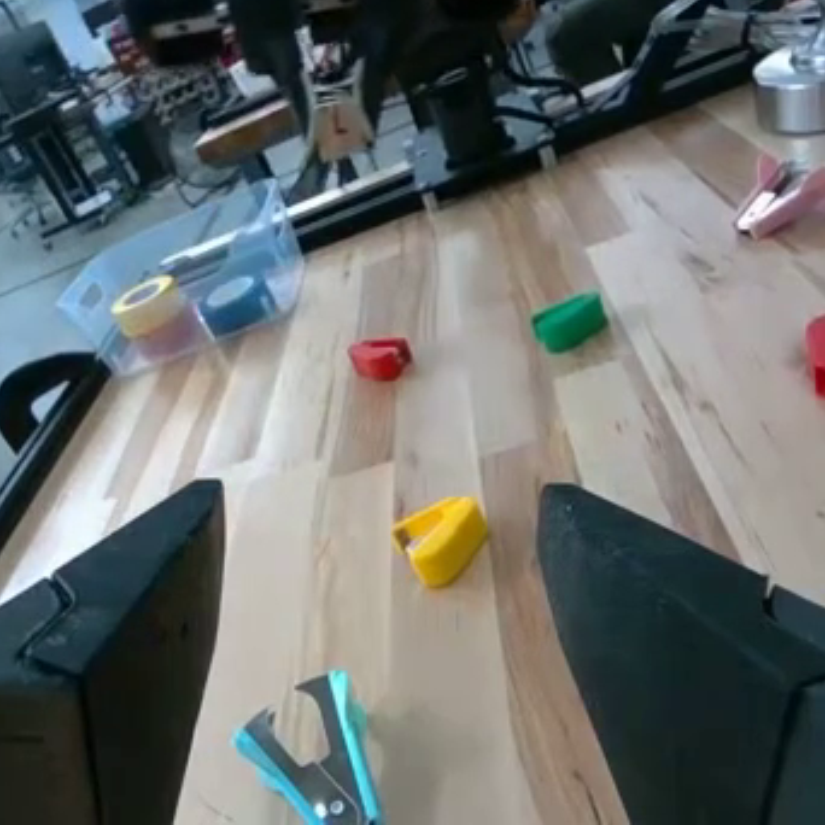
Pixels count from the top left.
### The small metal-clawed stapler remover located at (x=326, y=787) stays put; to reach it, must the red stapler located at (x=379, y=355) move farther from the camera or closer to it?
Closer

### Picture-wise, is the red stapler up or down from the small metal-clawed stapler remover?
Up

